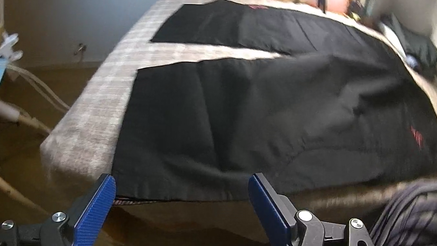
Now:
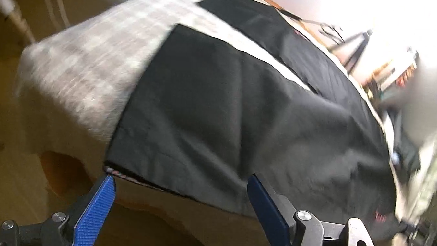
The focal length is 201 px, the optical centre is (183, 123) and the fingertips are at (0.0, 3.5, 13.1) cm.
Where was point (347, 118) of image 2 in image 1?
[327, 59]
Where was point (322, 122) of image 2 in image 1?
[297, 80]
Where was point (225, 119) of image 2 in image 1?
[196, 128]
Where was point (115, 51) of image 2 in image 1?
[100, 118]
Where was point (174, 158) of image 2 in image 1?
[159, 176]
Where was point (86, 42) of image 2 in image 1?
[78, 122]
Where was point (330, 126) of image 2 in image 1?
[309, 78]
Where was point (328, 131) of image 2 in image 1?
[308, 84]
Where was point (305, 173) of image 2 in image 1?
[293, 136]
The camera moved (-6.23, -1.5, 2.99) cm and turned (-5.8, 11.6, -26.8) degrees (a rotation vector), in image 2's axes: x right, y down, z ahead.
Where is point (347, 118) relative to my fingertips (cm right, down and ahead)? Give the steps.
Match in image 1: (327, 59)
Lens distortion: too large to triangulate
Estimated depth ≈ 22.4 cm
Right of the camera ≈ 24.4 cm
Down from the camera ≈ -0.7 cm
Offset = (right, down, depth) − fingertips = (24.4, -0.7, 22.4) − (0.0, 3.5, 13.1) = (24.4, -4.2, 9.3) cm
Would closing now pinch that exact spot? no
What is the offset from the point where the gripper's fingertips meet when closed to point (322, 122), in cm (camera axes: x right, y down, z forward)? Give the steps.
Match in image 1: (297, 80)
Lens distortion: too large to triangulate
Estimated depth ≈ 20.8 cm
Right of the camera ≈ 17.5 cm
Down from the camera ≈ -0.1 cm
Offset = (right, down, depth) − fingertips = (17.5, -0.1, 20.8) − (0.0, 3.5, 13.1) = (17.5, -3.6, 7.7) cm
Would closing now pinch that exact spot? no
